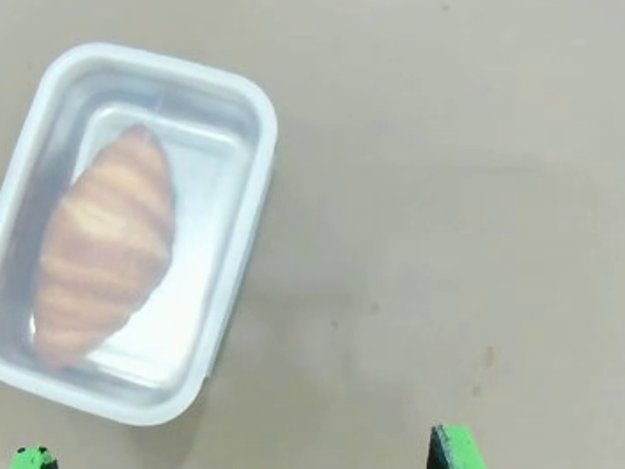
1. I want to know how far the surface at [280, 322] is from the surface at [569, 351].
A) 2.4cm
B) 18.9cm
C) 9.5cm
D) 4.8cm
B
2. Roughly how far is the surface at [517, 131] from the surface at [425, 308] in the actual scene?
A) 13.4cm
B) 29.1cm
C) 6.2cm
D) 63.2cm
A
3. How far back from the lens is the surface at [427, 324]?
A) 56.1cm
B) 38.6cm
B
